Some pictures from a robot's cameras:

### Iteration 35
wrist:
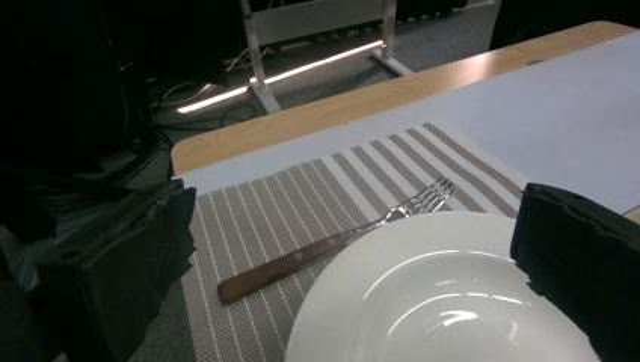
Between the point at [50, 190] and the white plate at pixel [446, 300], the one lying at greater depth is the point at [50, 190].
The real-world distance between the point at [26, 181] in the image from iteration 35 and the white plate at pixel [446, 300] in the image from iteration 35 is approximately 128.7 cm.

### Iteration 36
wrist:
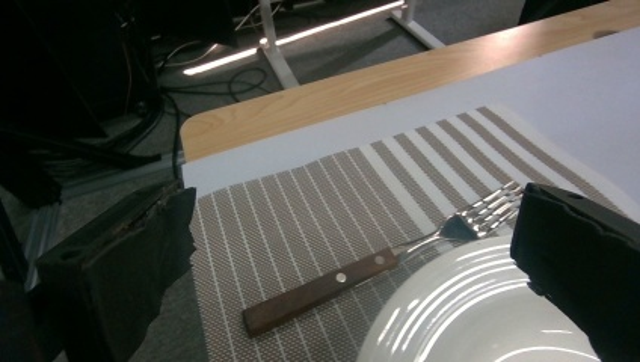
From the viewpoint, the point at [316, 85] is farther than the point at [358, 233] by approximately 15.7 cm.
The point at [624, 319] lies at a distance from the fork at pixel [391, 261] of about 14.5 cm.
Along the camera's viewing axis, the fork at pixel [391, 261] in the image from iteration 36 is 20.4 cm out.

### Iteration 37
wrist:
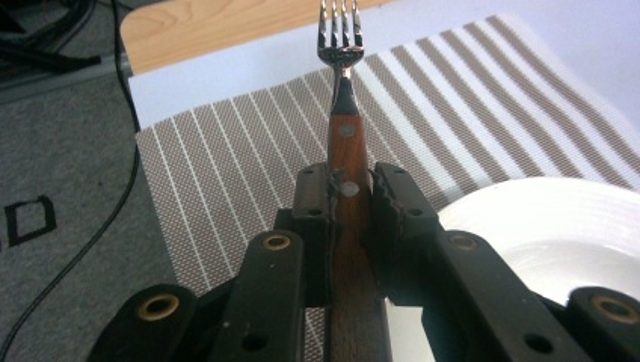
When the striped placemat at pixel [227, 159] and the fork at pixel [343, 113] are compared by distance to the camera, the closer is the fork.
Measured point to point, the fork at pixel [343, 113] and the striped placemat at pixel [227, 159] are 8.6 cm apart.

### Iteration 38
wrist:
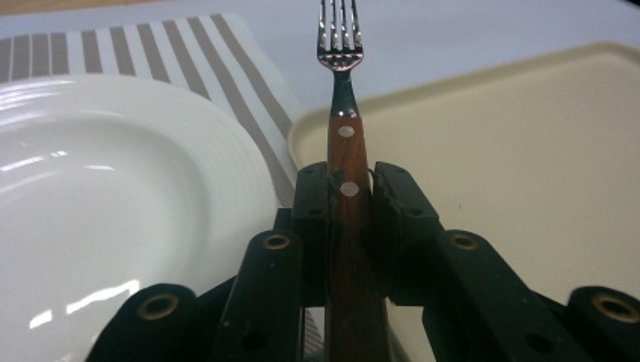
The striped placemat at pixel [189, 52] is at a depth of 28.2 cm.
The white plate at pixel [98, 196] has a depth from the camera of 17.3 cm.
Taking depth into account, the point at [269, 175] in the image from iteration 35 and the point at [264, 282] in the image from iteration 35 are 11.9 cm apart.
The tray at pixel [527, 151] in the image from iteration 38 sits 23.5 cm from the camera.
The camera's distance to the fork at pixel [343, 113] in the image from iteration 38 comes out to 14.1 cm.
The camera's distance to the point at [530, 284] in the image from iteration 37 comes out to 15.8 cm.
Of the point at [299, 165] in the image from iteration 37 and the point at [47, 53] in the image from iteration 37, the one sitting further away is the point at [47, 53] in the image from iteration 37.
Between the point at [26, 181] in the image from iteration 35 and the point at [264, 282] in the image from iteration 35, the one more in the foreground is the point at [264, 282] in the image from iteration 35.
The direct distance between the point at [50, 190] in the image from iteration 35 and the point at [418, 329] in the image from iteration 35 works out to 134.2 cm.
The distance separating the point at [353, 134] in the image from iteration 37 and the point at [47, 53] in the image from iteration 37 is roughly 116.8 cm.
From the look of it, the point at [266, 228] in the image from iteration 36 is 23.3 cm from the camera.
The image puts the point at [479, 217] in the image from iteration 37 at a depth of 15.3 cm.
